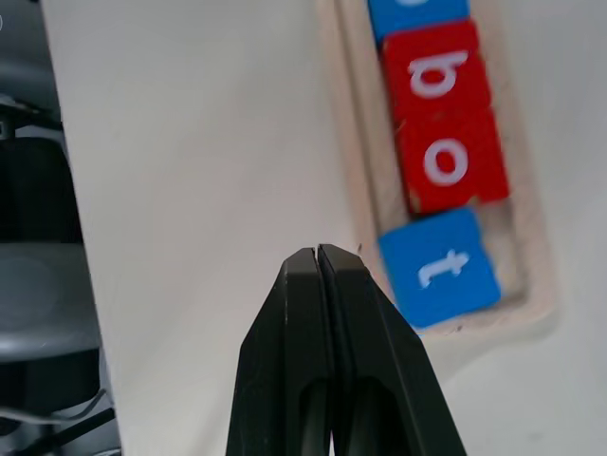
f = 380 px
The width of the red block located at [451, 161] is 0.031 meters.
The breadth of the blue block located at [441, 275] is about 0.031 meters.
